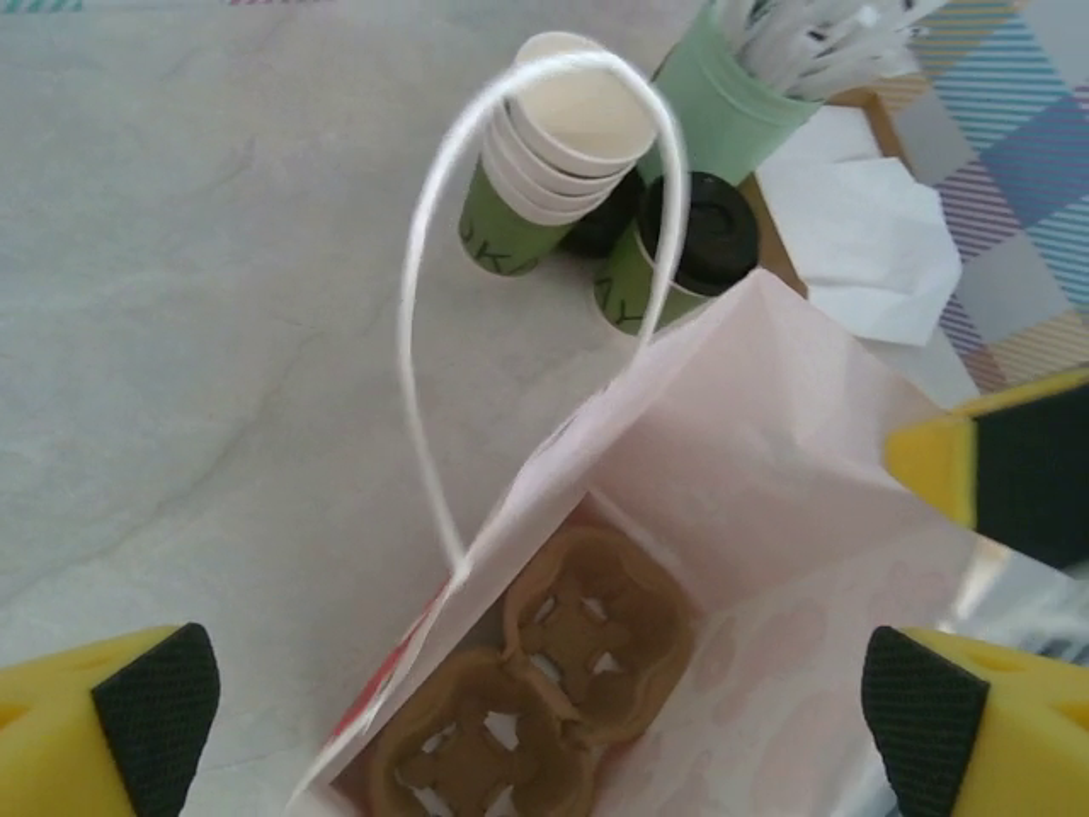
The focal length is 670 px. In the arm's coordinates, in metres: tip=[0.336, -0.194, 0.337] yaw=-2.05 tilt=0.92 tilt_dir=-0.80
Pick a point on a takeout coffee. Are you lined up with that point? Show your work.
Takeout coffee: at (679, 256)
Where the gripper would land, going straight down: (320, 685)
Gap right in the image: about 0.174 m
Gap up in the image: about 0.242 m
Image right, in the arm's axes = (cos(yaw), sin(yaw)) = (cos(-2.05), sin(-2.05)) = (-0.461, -0.887)
Image up, in the arm's axes = (-sin(yaw), cos(yaw)) = (0.887, -0.461)
Move = gap right * image right + gap up * image up = 0.174 * (-0.461, -0.887) + 0.242 * (0.887, -0.461) = (0.134, -0.266) m
Goal = tip + move = (0.336, -0.194) + (0.134, -0.266) = (0.470, -0.460) m
Length of the move = sqrt(0.134^2 + (-0.266)^2) = 0.298 m
Lined up (within 0.02 m)? 0.298 >= 0.02, so no
